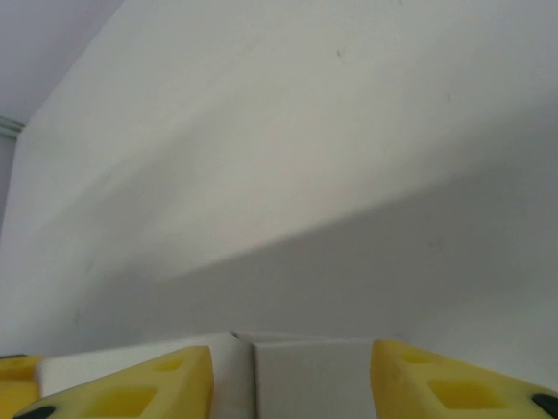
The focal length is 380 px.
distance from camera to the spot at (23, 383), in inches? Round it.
7 inches
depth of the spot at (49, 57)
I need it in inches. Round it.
25 inches
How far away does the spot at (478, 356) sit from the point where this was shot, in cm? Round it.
15 centimeters
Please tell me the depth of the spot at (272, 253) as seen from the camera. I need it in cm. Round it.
23 centimeters
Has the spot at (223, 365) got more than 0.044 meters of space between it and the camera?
Yes
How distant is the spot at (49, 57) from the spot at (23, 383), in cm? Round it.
63 centimeters
